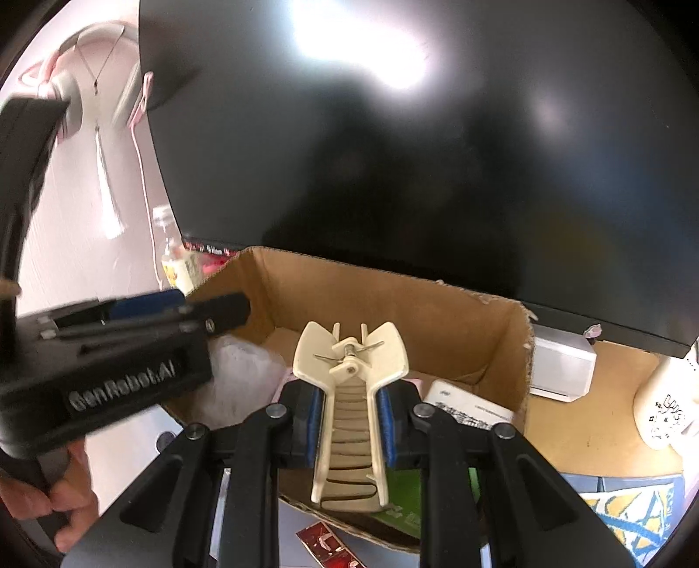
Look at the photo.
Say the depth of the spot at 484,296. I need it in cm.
About 16.8 cm.
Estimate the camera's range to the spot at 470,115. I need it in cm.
About 11.1 cm.
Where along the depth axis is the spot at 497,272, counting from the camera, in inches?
About 6.4 in.
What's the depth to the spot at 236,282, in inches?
About 9.1 in.
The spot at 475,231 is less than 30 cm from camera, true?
Yes.
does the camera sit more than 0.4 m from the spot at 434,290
No.
